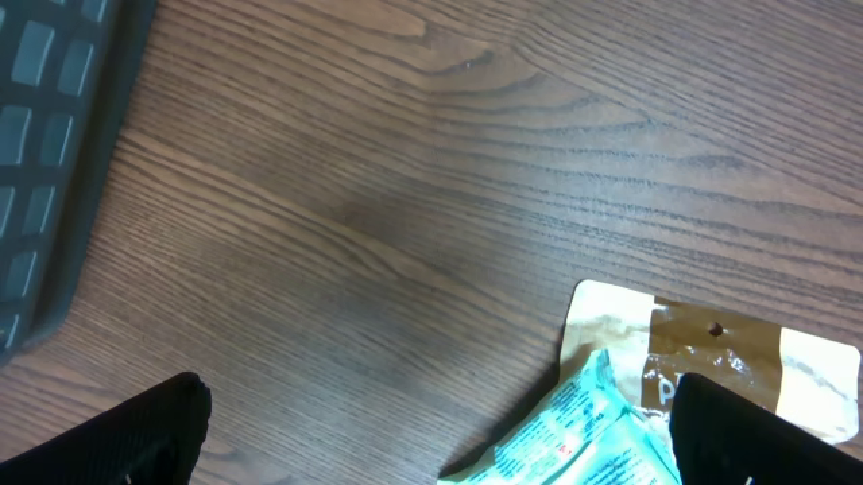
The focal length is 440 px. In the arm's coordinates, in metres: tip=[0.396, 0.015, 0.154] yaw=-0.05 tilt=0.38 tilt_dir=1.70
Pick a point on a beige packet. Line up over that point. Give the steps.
Beige packet: pixel (786, 368)
Where the gripper would land: (450, 279)
Gap right in the image ≈ 0.185 m
Gap up in the image ≈ -0.044 m
Image right, in the arm's axes = (cos(yaw), sin(yaw)) = (cos(-0.05), sin(-0.05)) = (0.999, -0.050)
Image up, in the arm's axes = (-sin(yaw), cos(yaw)) = (0.050, 0.999)
Move = gap right · image right + gap up · image up = 0.185 · (0.999, -0.050) + (-0.044) · (0.050, 0.999) = (0.183, -0.053) m
Target = tip + move = (0.396, 0.015) + (0.183, -0.053) = (0.579, -0.038) m
Length of the move = √(0.183² + (-0.053)²) = 0.191 m
Lined up to begin with (within 0.02 m)? 0.191 ≥ 0.02, so no
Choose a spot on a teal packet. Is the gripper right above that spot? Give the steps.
Teal packet: pixel (583, 442)
Where the gripper would land: (450, 279)
Gap right in the image ≈ 0.071 m
Gap up in the image ≈ -0.078 m
Image right, in the arm's axes = (cos(yaw), sin(yaw)) = (cos(-0.05), sin(-0.05)) = (0.999, -0.050)
Image up, in the arm's axes = (-sin(yaw), cos(yaw)) = (0.050, 0.999)
Move = gap right · image right + gap up · image up = 0.071 · (0.999, -0.050) + (-0.078) · (0.050, 0.999) = (0.067, -0.081) m
Target = tip + move = (0.396, 0.015) + (0.067, -0.081) = (0.463, -0.066) m
Length of the move = √(0.067² + (-0.081)²) = 0.105 m
Lined up (within 0.02 m)? 0.105 ≥ 0.02, so no
